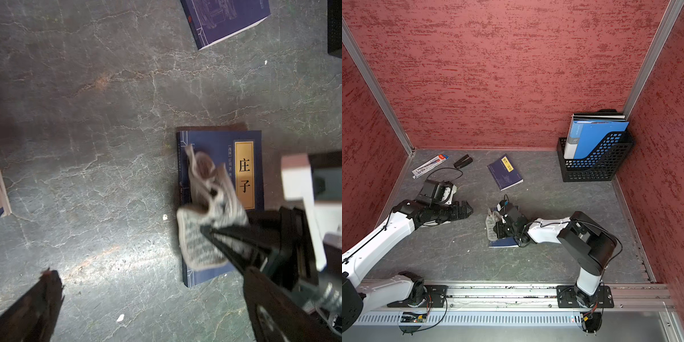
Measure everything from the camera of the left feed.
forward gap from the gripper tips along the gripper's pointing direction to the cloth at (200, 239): 4.4 inches
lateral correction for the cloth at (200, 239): 2.3 inches right
